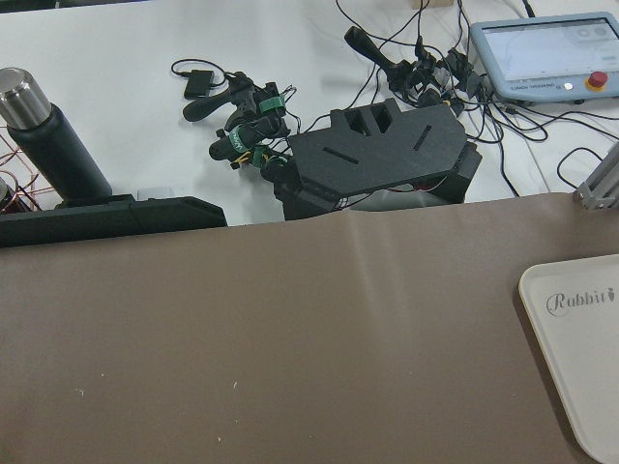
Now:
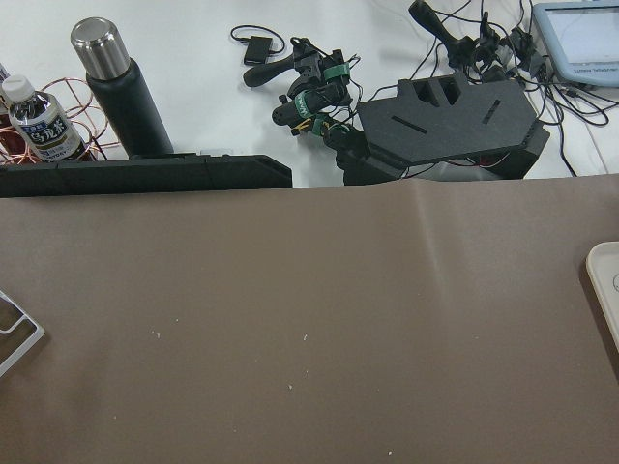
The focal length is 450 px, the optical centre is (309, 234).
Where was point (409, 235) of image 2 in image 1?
[342, 269]
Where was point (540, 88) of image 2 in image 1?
[479, 107]
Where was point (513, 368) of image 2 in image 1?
[447, 403]
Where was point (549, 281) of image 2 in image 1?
[483, 308]
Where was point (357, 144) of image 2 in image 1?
[290, 177]
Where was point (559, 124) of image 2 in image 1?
[499, 142]
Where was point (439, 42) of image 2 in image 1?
[378, 66]
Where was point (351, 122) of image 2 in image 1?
[290, 152]
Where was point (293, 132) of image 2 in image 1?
[233, 166]
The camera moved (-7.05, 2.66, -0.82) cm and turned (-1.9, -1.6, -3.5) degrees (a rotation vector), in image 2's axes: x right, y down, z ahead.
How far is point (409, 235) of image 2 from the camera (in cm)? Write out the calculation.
Match in image 1: (342, 269)
Lens distortion: small
With the camera's turn undone = (342, 269) rotated by (1.9, 1.6, 3.5) degrees = (353, 256)
Shift in x = 353 - 409 = -56 px
Pixels from centre = 353 - 309 = 44 px
Depth = (focal length * move right - pixels from centre * move ahead) / shift = (450 * (-7.05) - 44 * (-0.82)) / (-56) = (-3172.5 - (-36.08)) / (-56) = -3136.42 / (-56) = 56.0 cm
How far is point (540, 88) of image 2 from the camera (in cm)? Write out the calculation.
Match in image 1: (479, 107)
Lens distortion: small
With the camera's turn undone = (479, 107) rotated by (1.9, 1.6, 3.5) degrees = (503, 100)
Shift in x = 503 - 540 = -37 px
Pixels from centre = 503 - 309 = 194 px
Depth = (focal length * move right - pixels from centre * move ahead) / shift = (450 * (-7.05) - 194 * (-0.82)) / (-37) = (-3172.5 - (-159.08)) / (-37) = -3013.42 / (-37) = 81.4 cm
